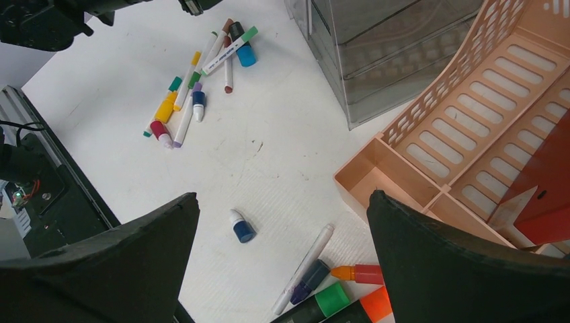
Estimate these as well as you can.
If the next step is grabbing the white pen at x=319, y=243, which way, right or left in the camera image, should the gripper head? right
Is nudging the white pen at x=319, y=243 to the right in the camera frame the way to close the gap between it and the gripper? no
